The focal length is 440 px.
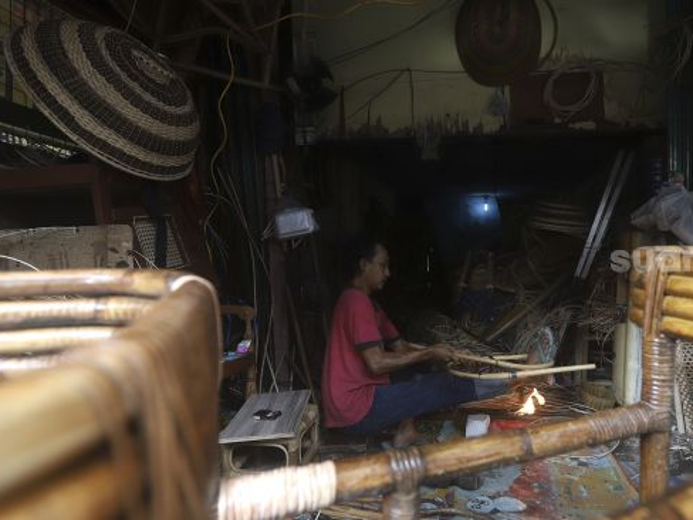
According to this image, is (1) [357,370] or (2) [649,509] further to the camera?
(1) [357,370]

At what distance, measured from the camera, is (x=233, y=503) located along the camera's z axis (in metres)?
0.79

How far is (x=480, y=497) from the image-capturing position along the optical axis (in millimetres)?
2590

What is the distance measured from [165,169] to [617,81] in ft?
14.7

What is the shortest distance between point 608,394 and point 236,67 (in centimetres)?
445

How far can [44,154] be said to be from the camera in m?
3.18

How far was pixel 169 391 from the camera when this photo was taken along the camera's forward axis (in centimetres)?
42

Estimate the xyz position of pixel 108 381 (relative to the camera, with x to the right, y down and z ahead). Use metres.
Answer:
(-0.19, 0.10, 0.36)

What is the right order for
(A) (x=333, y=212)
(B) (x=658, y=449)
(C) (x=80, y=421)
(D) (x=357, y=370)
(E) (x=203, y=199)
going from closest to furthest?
1. (C) (x=80, y=421)
2. (B) (x=658, y=449)
3. (D) (x=357, y=370)
4. (E) (x=203, y=199)
5. (A) (x=333, y=212)

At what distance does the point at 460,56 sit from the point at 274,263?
9.95 ft

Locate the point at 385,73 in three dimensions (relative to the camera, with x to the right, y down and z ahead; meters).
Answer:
(0.45, -2.09, 4.93)

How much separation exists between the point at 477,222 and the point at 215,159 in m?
7.50

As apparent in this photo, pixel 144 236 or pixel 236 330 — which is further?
pixel 236 330

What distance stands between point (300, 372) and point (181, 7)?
3374 mm

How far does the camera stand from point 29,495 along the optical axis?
320 mm

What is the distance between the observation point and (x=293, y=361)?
419 centimetres

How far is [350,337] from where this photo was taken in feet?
10.3

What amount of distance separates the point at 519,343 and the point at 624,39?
3364 mm

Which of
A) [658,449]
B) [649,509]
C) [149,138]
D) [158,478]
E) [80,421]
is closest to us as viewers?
[80,421]

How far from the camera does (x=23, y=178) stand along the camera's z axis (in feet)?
8.18

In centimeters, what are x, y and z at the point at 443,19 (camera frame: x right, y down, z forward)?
(109, -267, 483)

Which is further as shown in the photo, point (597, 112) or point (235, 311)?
point (597, 112)

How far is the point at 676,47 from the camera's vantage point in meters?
3.95
